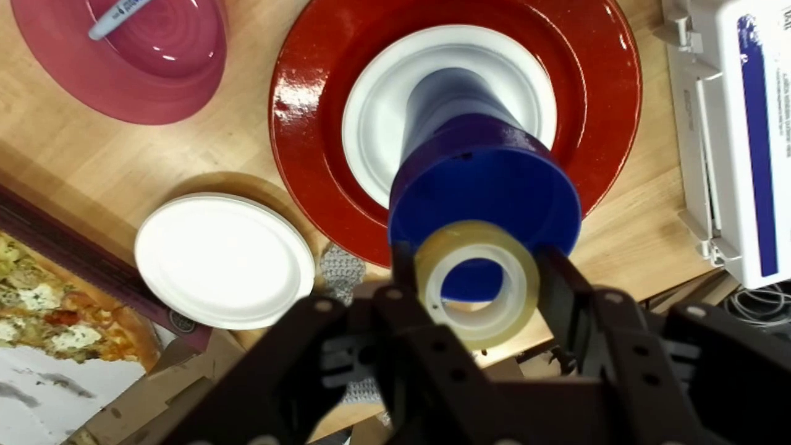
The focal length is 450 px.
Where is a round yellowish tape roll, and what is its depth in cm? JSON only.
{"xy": [468, 240], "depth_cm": 15.4}
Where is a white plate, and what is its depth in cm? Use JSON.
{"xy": [224, 257], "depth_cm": 40.9}
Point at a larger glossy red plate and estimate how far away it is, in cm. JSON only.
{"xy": [572, 31], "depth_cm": 28.5}
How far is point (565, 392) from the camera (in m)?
0.092
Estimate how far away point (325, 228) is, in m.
0.364
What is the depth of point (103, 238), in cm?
40.8
